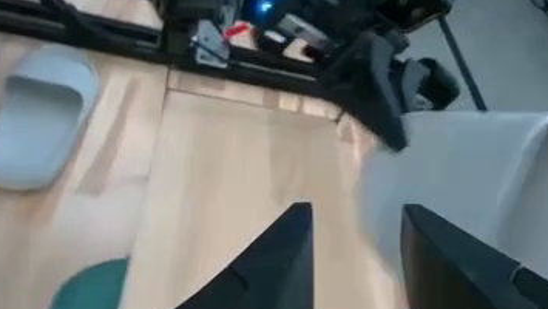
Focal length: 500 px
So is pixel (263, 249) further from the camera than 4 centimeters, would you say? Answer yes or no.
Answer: yes
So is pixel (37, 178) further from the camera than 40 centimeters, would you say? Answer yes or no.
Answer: yes
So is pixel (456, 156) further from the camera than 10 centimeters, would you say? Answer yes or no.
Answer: yes
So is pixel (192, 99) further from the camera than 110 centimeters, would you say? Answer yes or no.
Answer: no
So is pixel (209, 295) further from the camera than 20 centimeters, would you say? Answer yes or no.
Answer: no
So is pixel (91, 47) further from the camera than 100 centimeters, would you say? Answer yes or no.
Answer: no
